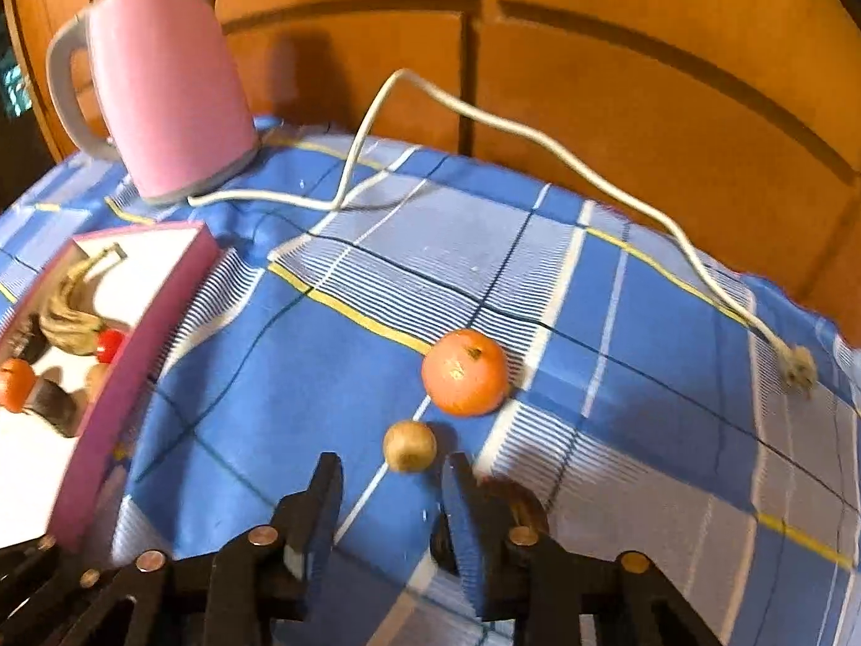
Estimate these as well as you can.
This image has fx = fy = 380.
where is the small tan round fruit at <408, 442> relative to the blue checked cloth at <649, 420> in camera left/right, up/down, forward/back terms?
1) left: 132 millimeters, down: 2 millimeters, back: 14 millimeters
2) right: 132 millimeters, down: 2 millimeters, back: 14 millimeters
Answer:
1
With the gripper fingers opening to 50 millimeters, is the small tan round fruit at <408, 442> too wide to fit between them?
1) Yes
2) No
Answer:
2
